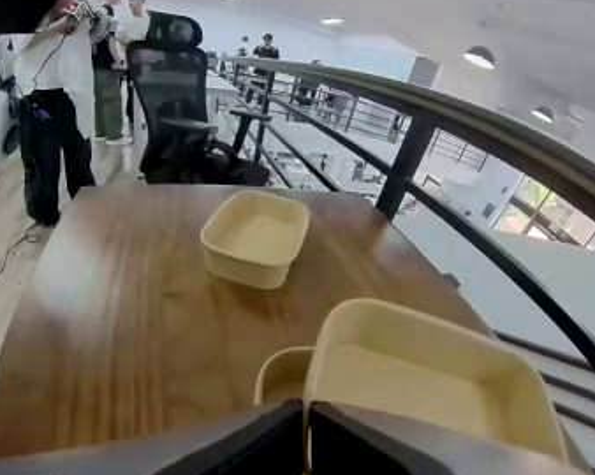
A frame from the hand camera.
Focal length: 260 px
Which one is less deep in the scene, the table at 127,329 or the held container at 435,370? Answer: the held container
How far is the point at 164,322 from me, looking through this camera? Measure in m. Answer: 0.239 m
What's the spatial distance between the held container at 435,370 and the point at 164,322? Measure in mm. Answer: 242 mm
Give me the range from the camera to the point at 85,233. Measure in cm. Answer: 31.7 cm
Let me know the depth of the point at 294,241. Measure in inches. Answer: 15.1 in
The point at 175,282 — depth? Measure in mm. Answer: 286 mm
